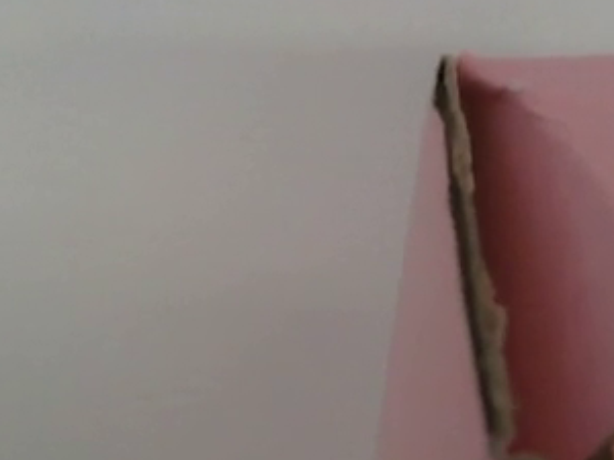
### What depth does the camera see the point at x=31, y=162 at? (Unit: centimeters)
20.9 centimeters from the camera.

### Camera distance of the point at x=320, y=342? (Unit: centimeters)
It's 19.7 centimeters away.

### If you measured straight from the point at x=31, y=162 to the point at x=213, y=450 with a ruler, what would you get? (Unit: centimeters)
That's roughly 8.7 centimeters.

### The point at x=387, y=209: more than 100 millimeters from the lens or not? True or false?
True.

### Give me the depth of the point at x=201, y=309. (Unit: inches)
It's roughly 7.8 inches from the lens.

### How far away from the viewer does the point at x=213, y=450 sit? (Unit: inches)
Roughly 7.1 inches from the viewpoint.

